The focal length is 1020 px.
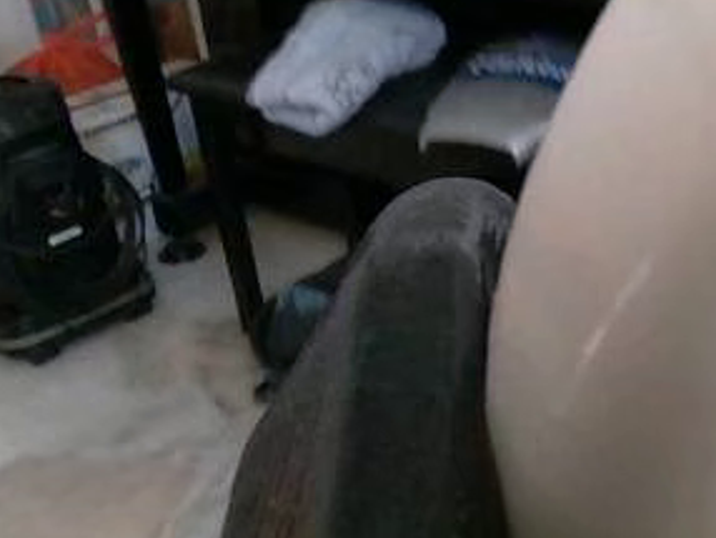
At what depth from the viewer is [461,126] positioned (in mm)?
1070

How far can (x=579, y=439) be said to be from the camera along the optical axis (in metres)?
0.056

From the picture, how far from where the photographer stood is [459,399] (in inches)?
2.32

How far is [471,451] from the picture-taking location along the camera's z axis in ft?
0.187

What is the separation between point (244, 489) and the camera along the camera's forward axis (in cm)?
6.5

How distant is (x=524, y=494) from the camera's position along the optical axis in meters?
0.059

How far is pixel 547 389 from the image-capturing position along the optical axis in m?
0.056

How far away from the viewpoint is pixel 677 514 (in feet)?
0.183

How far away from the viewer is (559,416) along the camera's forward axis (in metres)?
0.056
